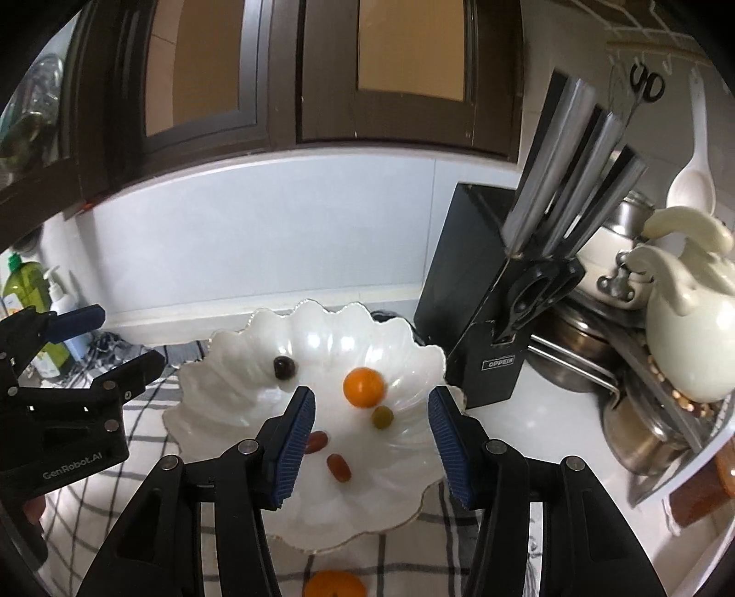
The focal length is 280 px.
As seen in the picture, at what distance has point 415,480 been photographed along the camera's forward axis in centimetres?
20.1

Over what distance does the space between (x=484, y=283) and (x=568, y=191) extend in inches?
3.94

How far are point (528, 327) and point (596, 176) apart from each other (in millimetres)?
174

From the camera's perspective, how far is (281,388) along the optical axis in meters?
0.321

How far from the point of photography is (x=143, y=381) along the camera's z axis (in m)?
0.113

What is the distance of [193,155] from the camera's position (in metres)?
0.347

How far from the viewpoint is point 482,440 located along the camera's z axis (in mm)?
80

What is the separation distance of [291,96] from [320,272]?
262mm

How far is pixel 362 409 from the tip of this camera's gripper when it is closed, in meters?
0.184

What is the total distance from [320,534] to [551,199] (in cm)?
27.1

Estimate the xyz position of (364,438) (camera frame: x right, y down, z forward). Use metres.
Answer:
(-0.008, 0.125, 0.270)

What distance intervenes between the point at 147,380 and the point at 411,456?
22.1 centimetres

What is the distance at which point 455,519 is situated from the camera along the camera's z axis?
0.662ft

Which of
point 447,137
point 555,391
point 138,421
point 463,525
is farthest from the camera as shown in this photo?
point 447,137

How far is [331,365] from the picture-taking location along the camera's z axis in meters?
0.344

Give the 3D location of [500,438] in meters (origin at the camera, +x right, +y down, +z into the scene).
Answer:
(0.145, 0.137, 0.273)

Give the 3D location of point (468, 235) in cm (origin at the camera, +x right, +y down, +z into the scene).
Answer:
(8.5, -7.2, 23.3)

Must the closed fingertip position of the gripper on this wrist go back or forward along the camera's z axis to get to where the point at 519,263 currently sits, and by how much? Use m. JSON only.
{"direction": "forward", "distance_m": 0.055}

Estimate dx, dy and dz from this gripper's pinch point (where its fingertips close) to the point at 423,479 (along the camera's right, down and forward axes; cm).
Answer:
(3.9, 9.2, 6.5)

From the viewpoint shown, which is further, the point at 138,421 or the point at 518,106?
the point at 518,106

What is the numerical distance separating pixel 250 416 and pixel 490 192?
0.341m

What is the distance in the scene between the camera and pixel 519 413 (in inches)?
11.79

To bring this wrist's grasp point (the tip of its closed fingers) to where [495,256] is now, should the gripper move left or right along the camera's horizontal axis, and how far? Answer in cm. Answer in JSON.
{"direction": "right", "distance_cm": 9.2}

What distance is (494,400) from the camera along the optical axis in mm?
310

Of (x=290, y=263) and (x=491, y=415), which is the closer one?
(x=491, y=415)

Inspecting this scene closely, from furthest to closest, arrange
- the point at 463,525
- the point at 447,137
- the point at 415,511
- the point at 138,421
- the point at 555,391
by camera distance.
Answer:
the point at 447,137, the point at 555,391, the point at 138,421, the point at 463,525, the point at 415,511

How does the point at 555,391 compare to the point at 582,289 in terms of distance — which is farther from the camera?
the point at 555,391
